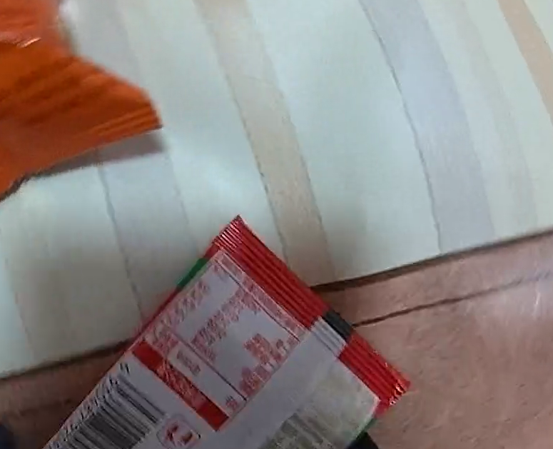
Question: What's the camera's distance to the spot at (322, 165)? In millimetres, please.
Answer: 98 mm

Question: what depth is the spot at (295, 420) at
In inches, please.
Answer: 3.5 in

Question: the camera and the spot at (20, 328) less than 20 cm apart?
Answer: Yes

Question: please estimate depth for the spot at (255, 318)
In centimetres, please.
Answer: 9.1 cm

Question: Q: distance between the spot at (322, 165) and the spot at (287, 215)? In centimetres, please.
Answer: 1.4 cm

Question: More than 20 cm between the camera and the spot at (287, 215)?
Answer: No

